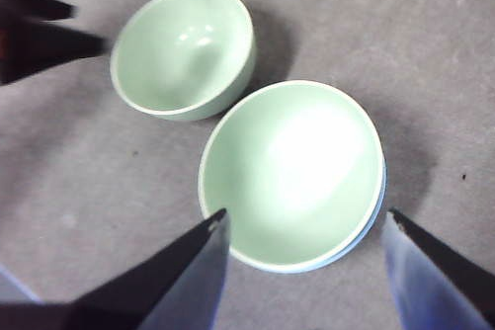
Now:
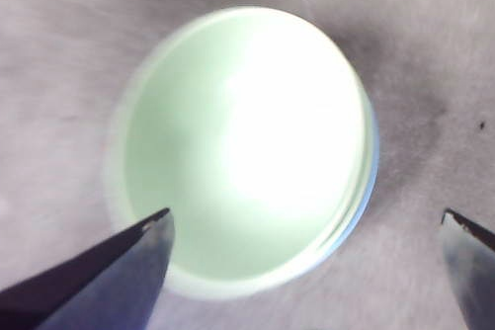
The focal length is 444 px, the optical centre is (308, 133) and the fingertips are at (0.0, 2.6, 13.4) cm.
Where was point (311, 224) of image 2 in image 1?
[330, 238]
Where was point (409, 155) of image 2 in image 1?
[407, 196]
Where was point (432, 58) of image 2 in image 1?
[427, 124]
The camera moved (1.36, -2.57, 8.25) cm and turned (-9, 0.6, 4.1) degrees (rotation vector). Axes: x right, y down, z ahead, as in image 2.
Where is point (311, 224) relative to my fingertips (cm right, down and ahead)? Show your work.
Same point in image 1: (330, 238)
Lens distortion: small
Without the rotation = (330, 238) rotated by (9, -0.6, -4.1) degrees = (330, 165)
Disparity in y = 165 - 224 = -59 px
Pixels from centre = 165 - 133 = 32 px
Depth = (focal length * move down - pixels from centre * move ahead) / disparity = (444 * (-2.57) - 32 * 8.25) / (-59) = (-1141.08 - 264) / (-59) = -1405.08 / (-59) = 23.8 cm
Right of the camera = (x - centre x) * depth / focal length = (311 - 308) * 23.8 / 444 = 0.2 cm
Down from the camera = (y - centre y) * depth / focal length = (224 - 133) * 23.8 / 444 = 4.9 cm
Offset = (right, down, depth) - fingertips = (0.2, 4.9, 23.8) - (0.0, 2.6, 13.4) = (0.2, 2.3, 10.4) cm
Between the fingers? no
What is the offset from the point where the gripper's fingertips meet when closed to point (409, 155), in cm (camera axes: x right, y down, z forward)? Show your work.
Same point in image 1: (407, 196)
Lens distortion: small
Without the rotation = (407, 196) rotated by (9, -0.6, -4.1) degrees = (403, 119)
Disparity in y = 119 - 155 = -36 px
Pixels from centre = 119 - 133 = -14 px
Depth = (focal length * move down - pixels from centre * move ahead) / disparity = (444 * (-2.57) - (-14) * 8.25) / (-36) = (-1141.08 - (-115.5)) / (-36) = -1025.58 / (-36) = 28.5 cm
Right of the camera = (x - centre x) * depth / focal length = (409 - 308) * 28.5 / 444 = 6.5 cm
Down from the camera = (y - centre y) * depth / focal length = (155 - 133) * 28.5 / 444 = 1.4 cm
Offset = (right, down, depth) - fingertips = (6.5, 1.4, 28.5) - (0.0, 2.6, 13.4) = (6.5, -1.2, 15.1) cm
Between the fingers? no
